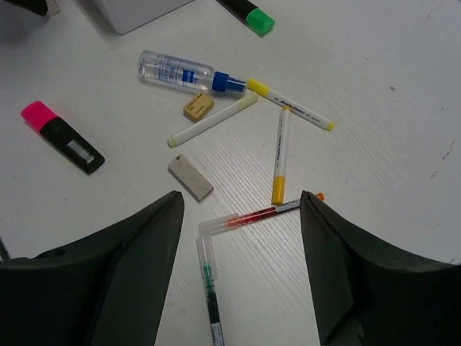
Along where the gripper points, the separation between its tips and the pale eraser at (180,168) is 13.2 centimetres.
Relative to the gripper, the pale eraser at (180,168) is on the left.
The camera is separated from the small tan eraser at (196,108) by 36.9 centimetres.
Relative to the jaws, the side-to-side position of the small tan eraser at (196,108) is 6.4 centimetres to the left.
